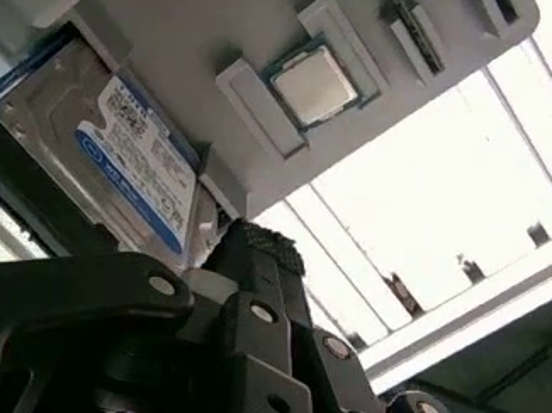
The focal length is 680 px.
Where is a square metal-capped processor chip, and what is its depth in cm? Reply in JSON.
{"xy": [311, 84], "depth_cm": 32.1}
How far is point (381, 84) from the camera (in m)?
0.319
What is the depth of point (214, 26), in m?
0.317
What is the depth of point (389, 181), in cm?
36.2
